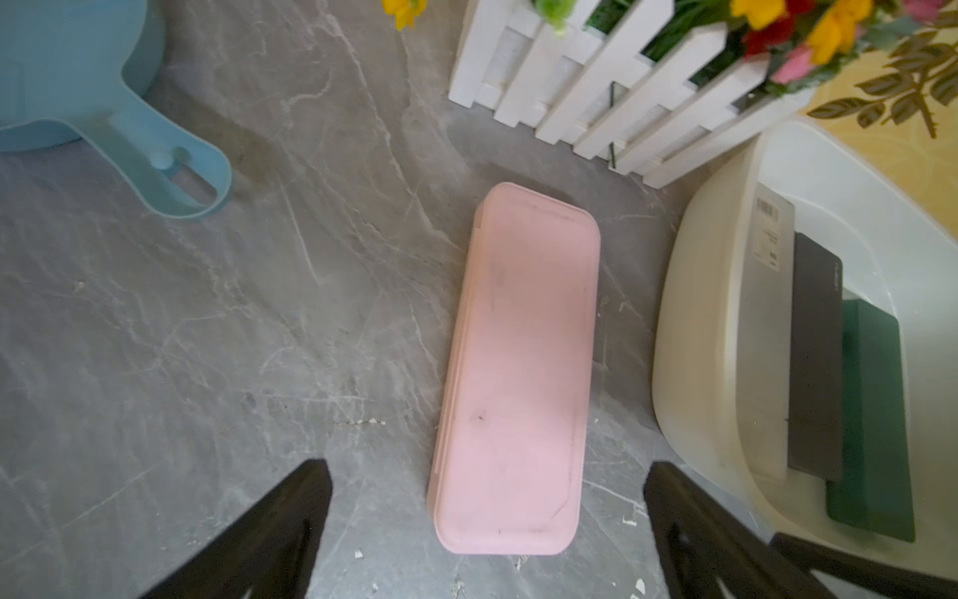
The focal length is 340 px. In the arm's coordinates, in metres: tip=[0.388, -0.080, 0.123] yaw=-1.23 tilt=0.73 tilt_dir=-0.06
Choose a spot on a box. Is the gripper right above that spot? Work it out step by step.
Box: at (694, 322)
Where the gripper would land: (417, 416)
Offset right in the picture ~ 0.180 m
Offset up in the picture ~ 0.055 m
Picture right, in the arm's axes = (cos(yaw), sin(yaw)) = (cos(-1.23), sin(-1.23)) = (0.334, -0.942)
Picture up, in the arm's axes = (-sin(yaw), cos(yaw)) = (0.942, 0.334)
Move = offset right * picture right + offset up * picture up = 0.180 * (0.334, -0.942) + 0.055 * (0.942, 0.334) = (0.112, -0.151) m
Target = tip + move = (0.388, -0.080) + (0.112, -0.151) = (0.500, -0.231) m
Distance to move = sqrt(0.112**2 + (-0.151)**2) = 0.188 m
Lined up (within 0.02 m)? 0.188 >= 0.02, so no
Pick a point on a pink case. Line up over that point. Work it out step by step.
Pink case: at (518, 373)
Where the gripper would land: (417, 416)
Offset right in the picture ~ 0.056 m
Offset up in the picture ~ 0.025 m
Picture right, in the arm's axes = (cos(yaw), sin(yaw)) = (cos(-1.23), sin(-1.23)) = (0.334, -0.942)
Picture up, in the arm's axes = (-sin(yaw), cos(yaw)) = (0.942, 0.334)
Move = offset right * picture right + offset up * picture up = 0.056 * (0.334, -0.942) + 0.025 * (0.942, 0.334) = (0.042, -0.044) m
Target = tip + move = (0.388, -0.080) + (0.042, -0.044) = (0.430, -0.124) m
Distance to move = sqrt(0.042**2 + (-0.044)**2) = 0.061 m
Already lined up (within 0.02 m)? 0.061 >= 0.02, so no
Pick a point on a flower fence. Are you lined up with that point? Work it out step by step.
Flower fence: at (595, 93)
Where the gripper would land: (417, 416)
Offset right in the picture ~ 0.101 m
Offset up in the picture ~ 0.192 m
Picture right, in the arm's axes = (cos(yaw), sin(yaw)) = (cos(-1.23), sin(-1.23)) = (0.334, -0.942)
Picture up, in the arm's axes = (-sin(yaw), cos(yaw)) = (0.942, 0.334)
Move = offset right * picture right + offset up * picture up = 0.101 * (0.334, -0.942) + 0.192 * (0.942, 0.334) = (0.215, -0.031) m
Target = tip + move = (0.388, -0.080) + (0.215, -0.031) = (0.603, -0.111) m
Distance to move = sqrt(0.215**2 + (-0.031)**2) = 0.217 m
Lined up (within 0.02 m)? 0.217 >= 0.02, so no
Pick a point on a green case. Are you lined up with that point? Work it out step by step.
Green case: at (870, 415)
Where the gripper would land: (417, 416)
Offset right in the picture ~ 0.399 m
Offset up in the picture ~ -0.016 m
Picture right, in the arm's axes = (cos(yaw), sin(yaw)) = (cos(-1.23), sin(-1.23)) = (0.334, -0.942)
Picture up, in the arm's axes = (-sin(yaw), cos(yaw)) = (0.942, 0.334)
Move = offset right * picture right + offset up * picture up = 0.399 * (0.334, -0.942) + (-0.016) * (0.942, 0.334) = (0.118, -0.381) m
Target = tip + move = (0.388, -0.080) + (0.118, -0.381) = (0.506, -0.461) m
Distance to move = sqrt(0.118**2 + (-0.381)**2) = 0.399 m
Lined up (within 0.02 m)? 0.399 >= 0.02, so no
